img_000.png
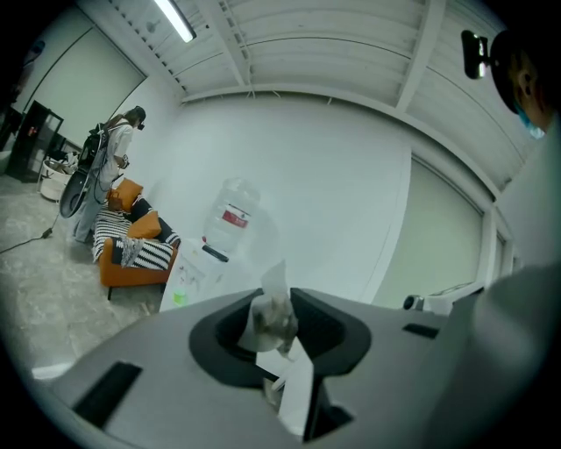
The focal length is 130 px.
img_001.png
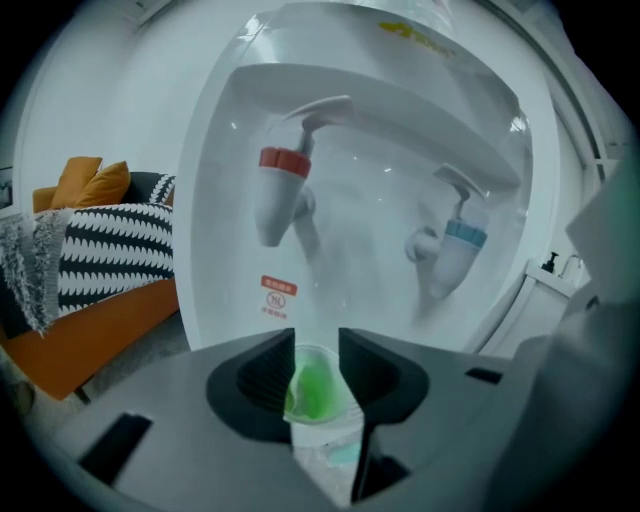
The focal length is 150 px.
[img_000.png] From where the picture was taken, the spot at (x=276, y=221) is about 38.1 inches away.
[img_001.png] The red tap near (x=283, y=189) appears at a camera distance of 2.5 inches.
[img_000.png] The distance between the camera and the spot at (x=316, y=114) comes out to 44.0 inches.
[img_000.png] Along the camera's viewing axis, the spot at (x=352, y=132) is 39.2 inches out.
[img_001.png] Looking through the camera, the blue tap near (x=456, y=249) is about 2.6 inches away.
